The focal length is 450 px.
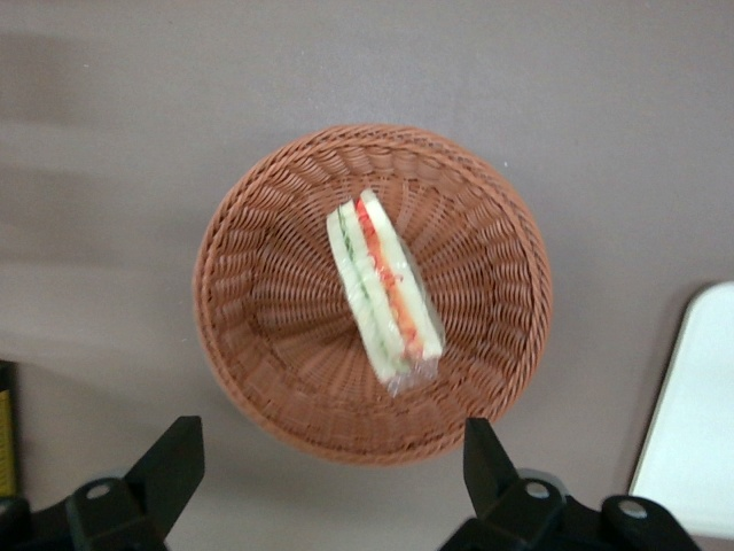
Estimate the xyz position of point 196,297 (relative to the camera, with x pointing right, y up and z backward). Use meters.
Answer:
(-0.143, -0.013, -0.366)

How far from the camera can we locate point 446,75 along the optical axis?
36.7 cm

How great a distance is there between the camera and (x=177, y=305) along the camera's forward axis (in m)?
0.426

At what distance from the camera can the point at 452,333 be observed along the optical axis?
0.407 meters

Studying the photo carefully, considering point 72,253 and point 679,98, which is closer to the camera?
point 679,98

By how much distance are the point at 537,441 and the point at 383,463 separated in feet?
0.546

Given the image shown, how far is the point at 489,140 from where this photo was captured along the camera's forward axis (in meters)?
0.379

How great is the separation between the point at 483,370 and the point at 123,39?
16.48 inches

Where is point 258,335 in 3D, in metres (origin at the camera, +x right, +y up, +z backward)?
(-0.104, -0.051, -0.416)

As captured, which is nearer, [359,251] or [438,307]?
[359,251]

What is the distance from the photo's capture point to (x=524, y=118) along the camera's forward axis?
0.374m

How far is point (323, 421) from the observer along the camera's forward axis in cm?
41.5

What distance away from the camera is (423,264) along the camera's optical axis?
1.256 feet

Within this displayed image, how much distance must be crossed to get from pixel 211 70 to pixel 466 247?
10.36 inches

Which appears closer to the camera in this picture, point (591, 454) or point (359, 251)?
point (359, 251)

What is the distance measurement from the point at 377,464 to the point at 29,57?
459 millimetres

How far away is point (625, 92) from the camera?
366 millimetres
